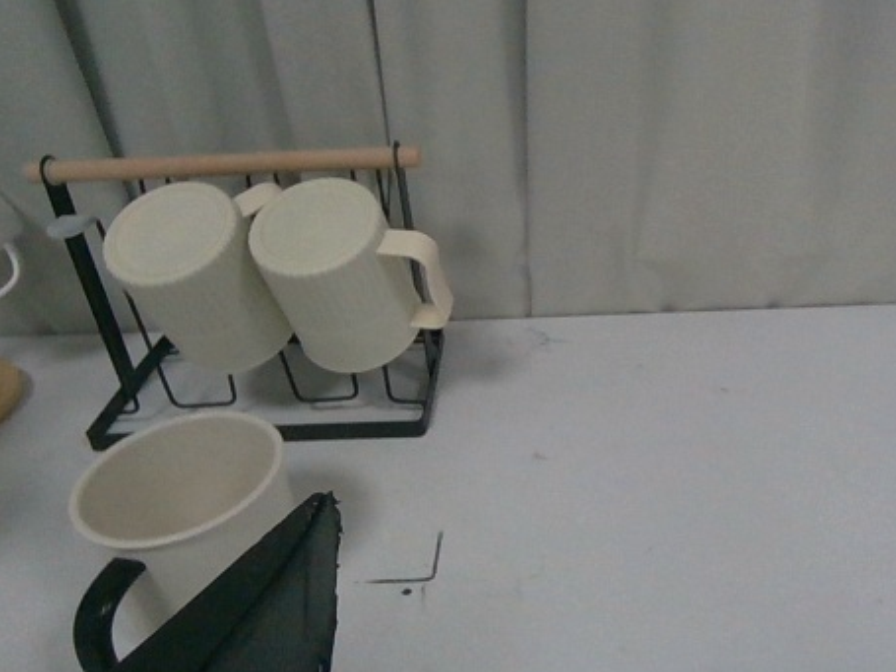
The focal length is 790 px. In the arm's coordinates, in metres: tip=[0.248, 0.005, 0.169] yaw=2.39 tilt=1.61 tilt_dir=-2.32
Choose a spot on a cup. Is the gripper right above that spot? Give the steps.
Cup: at (178, 497)
Where the gripper would land: below the image
Error right in the image ≈ -0.218 m
Error up in the image ≈ 0.241 m
Image right, in the arm's axes = (cos(yaw), sin(yaw)) = (cos(2.39), sin(2.39)) = (-0.731, 0.683)
Image up, in the arm's axes = (-sin(yaw), cos(yaw)) = (-0.683, -0.731)
Move = error right × image right + error up × image up = -0.218 × (-0.731, 0.683) + 0.241 × (-0.683, -0.731) = (-0.005, -0.325) m
Target = tip + move = (0.248, 0.005) + (-0.005, -0.325) = (0.243, -0.320) m
Distance to move = √((-0.005)² + (-0.325)²) = 0.325 m
Lined up (within 0.02 m)? 0.325 ≥ 0.02, so no
